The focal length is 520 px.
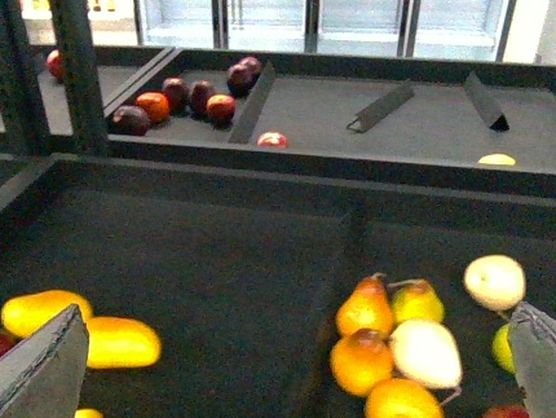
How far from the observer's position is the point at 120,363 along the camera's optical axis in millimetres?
609

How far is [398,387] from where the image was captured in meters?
0.548

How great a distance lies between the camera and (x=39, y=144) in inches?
38.54

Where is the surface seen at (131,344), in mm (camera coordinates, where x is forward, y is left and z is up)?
(609, 176, -163)

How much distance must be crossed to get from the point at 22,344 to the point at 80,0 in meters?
0.922

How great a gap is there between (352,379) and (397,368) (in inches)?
2.38

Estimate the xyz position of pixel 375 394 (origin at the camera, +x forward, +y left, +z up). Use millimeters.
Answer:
(555, -103, -196)

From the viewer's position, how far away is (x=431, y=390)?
0.610 meters

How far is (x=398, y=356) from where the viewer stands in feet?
2.020

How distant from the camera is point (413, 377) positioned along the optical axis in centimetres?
60.0

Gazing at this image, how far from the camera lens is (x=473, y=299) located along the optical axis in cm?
76.0

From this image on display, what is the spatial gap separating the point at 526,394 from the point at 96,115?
0.984 meters

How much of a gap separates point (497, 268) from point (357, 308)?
0.694ft

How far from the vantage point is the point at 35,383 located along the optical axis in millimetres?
77

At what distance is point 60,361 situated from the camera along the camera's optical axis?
84mm

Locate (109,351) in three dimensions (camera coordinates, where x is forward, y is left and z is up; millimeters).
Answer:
(603, 201, -170)

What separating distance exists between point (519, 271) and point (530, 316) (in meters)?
0.706
